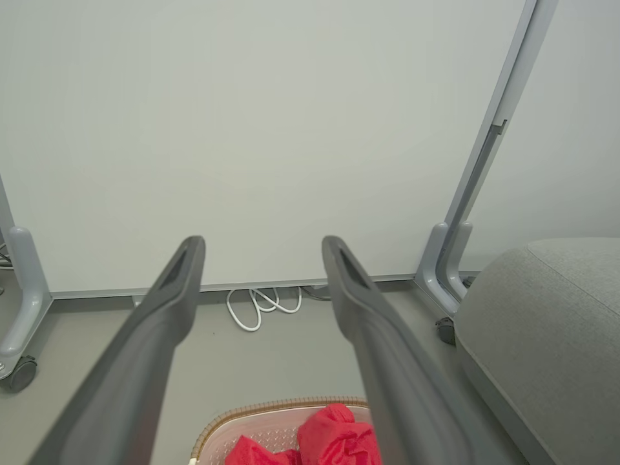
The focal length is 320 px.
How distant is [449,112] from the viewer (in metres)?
0.680

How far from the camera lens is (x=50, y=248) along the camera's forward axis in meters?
0.574

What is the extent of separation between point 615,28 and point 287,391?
1.015 meters

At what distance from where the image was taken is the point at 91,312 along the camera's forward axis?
2.264ft

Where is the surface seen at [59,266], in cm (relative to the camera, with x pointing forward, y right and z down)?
(59.7, -51.8, 7.2)

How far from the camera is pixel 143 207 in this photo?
587mm

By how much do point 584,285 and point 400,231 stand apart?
377 mm

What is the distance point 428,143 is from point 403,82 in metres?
0.148

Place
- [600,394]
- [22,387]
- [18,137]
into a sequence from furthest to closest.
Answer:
1. [22,387]
2. [18,137]
3. [600,394]

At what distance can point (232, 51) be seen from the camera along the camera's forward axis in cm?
50.2

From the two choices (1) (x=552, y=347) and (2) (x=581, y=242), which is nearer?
(1) (x=552, y=347)

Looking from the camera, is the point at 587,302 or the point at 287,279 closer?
the point at 587,302

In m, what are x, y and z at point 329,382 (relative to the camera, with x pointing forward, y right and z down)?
(0.660, 0.037, 0.305)

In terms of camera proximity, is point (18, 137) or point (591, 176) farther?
point (591, 176)

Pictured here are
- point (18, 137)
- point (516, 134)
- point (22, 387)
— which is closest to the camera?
point (18, 137)

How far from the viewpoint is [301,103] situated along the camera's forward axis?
1.904 ft

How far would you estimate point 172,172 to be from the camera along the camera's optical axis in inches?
22.53

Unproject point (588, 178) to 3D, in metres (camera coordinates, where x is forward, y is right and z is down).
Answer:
(0.895, 0.739, -0.145)

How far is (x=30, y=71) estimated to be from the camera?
42.6 cm

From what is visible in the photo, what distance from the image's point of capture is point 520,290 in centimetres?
54.6

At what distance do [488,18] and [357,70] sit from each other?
269 mm

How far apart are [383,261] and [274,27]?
1.943 feet

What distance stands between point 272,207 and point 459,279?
0.581 metres
